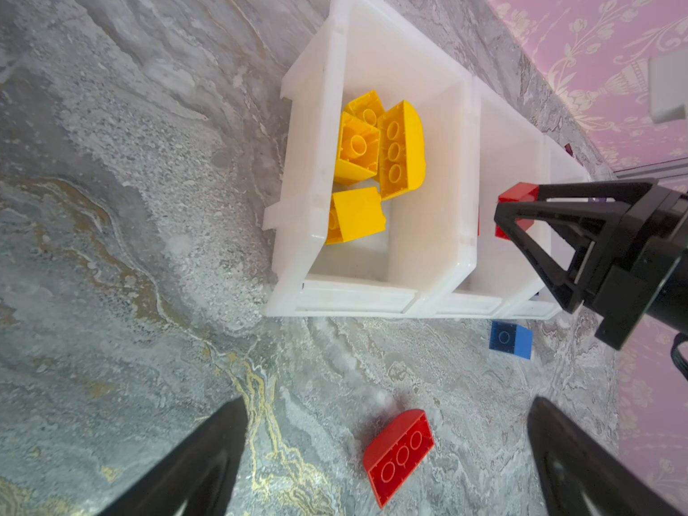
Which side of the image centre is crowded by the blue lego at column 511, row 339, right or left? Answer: right
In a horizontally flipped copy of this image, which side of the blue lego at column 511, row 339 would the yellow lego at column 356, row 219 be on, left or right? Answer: right
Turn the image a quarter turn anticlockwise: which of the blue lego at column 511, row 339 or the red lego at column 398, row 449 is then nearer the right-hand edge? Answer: the red lego
